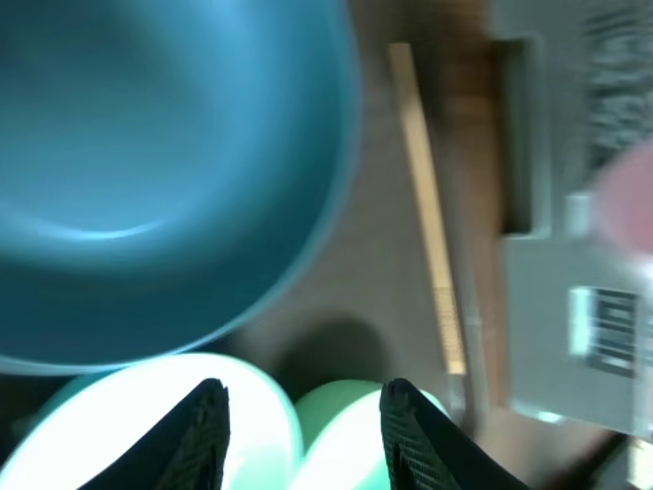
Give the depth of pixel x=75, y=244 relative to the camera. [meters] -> That's 0.182 m.
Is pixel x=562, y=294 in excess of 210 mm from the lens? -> yep
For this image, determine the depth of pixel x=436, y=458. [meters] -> Looks like 0.064 m.
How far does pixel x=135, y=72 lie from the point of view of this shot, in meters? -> Close to 0.191 m.
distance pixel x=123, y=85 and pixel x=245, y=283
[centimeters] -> 10.2 cm or so.
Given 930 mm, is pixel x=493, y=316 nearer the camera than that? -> yep
